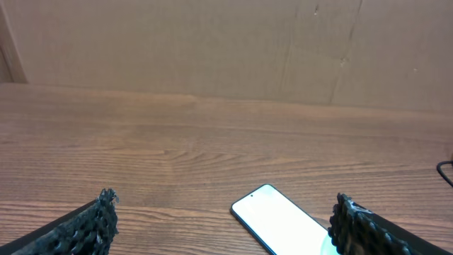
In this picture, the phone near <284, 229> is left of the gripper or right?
Right, no doubt.
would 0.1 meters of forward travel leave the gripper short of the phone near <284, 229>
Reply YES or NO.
YES.
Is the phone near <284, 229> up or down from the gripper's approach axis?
Shift down.
